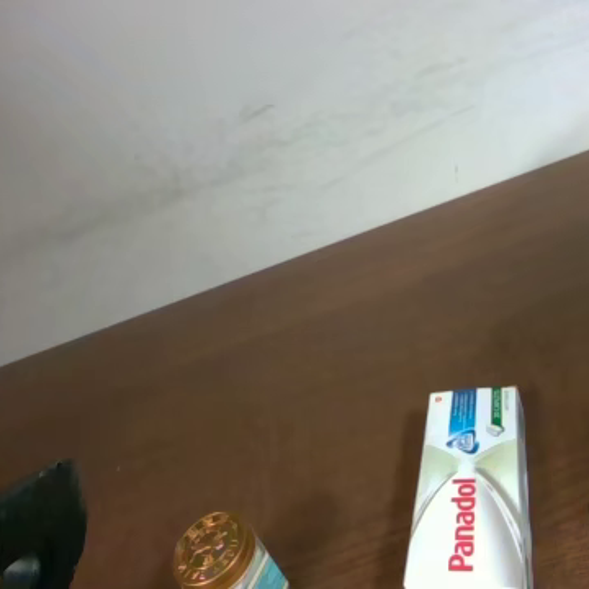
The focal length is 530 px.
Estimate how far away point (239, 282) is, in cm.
63.0
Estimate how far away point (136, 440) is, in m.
0.431
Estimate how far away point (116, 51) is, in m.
0.525
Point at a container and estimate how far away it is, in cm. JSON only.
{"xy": [221, 558], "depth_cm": 22.9}
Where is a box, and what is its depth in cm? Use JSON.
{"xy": [468, 539], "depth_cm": 23.3}
